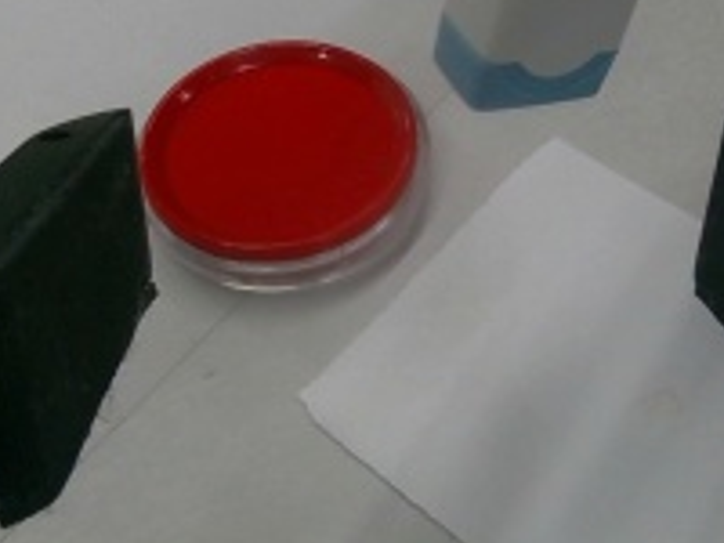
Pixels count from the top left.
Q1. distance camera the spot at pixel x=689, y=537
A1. 16.5cm

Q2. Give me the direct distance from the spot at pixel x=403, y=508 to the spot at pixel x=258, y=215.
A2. 8.0cm

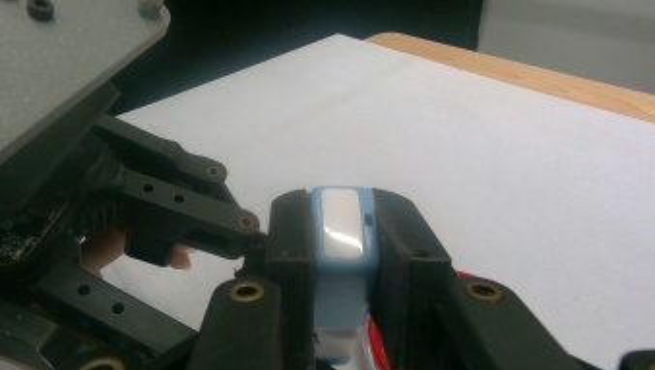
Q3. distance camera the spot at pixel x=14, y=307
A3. 8.0cm

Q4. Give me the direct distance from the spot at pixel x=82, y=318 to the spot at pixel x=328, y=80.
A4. 41.2cm

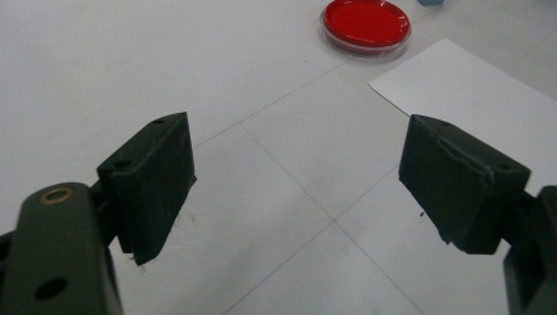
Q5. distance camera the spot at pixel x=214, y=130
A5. 19.5cm

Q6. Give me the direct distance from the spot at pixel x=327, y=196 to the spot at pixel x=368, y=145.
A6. 4.9cm

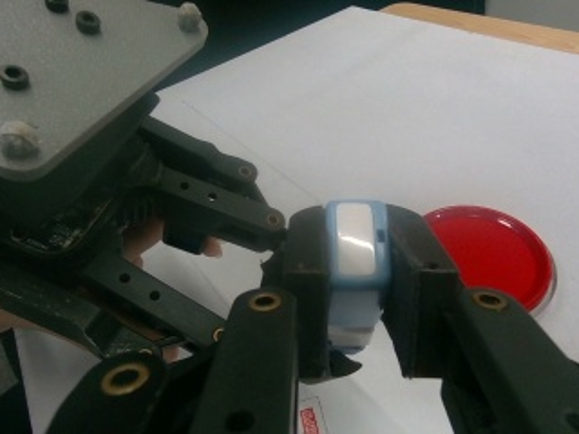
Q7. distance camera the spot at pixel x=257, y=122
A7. 37.2cm

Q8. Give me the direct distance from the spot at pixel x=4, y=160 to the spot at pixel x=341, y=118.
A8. 29.8cm

